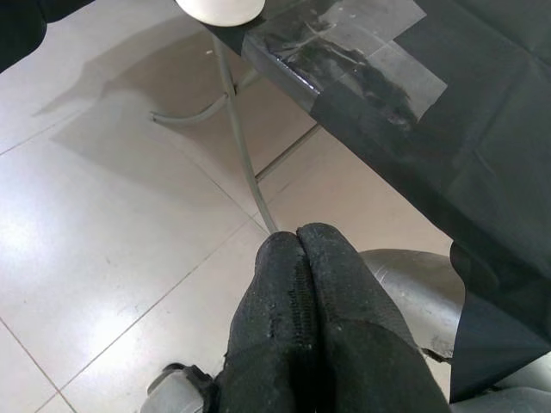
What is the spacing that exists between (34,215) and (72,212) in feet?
0.267

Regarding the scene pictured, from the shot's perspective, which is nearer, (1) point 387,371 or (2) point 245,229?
(1) point 387,371

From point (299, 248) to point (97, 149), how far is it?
951 millimetres

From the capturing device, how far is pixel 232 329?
0.218ft

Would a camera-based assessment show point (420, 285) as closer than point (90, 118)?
Yes

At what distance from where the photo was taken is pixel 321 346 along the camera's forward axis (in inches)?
2.44

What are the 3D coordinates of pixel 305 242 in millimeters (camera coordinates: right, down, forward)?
(6, 9, 85)

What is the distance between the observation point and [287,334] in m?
0.060

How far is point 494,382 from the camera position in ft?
0.855

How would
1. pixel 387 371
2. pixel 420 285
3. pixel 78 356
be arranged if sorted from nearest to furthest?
pixel 387 371
pixel 420 285
pixel 78 356

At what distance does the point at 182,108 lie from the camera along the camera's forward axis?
3.250 feet

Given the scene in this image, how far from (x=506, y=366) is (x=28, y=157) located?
100.5 cm

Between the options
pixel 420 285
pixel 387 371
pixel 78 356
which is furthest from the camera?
pixel 78 356

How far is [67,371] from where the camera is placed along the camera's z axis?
2.327 ft

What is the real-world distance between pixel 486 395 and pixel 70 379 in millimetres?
761

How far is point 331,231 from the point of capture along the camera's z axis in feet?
0.291

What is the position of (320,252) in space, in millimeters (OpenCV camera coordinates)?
(9, 10, 78)

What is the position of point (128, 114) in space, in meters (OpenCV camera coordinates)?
(-0.409, -0.243, 0.947)

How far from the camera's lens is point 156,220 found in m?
0.864

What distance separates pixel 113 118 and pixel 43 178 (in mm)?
228

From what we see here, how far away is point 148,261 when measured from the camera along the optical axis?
825 mm

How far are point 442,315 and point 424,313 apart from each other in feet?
0.070
